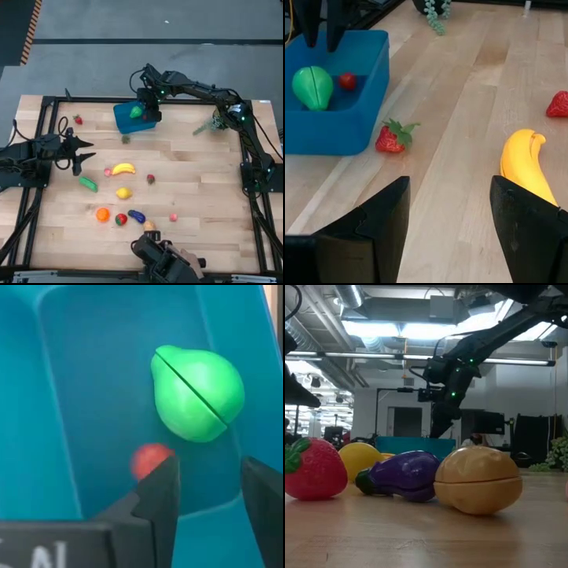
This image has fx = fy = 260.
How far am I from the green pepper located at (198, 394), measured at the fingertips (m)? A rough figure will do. 0.04
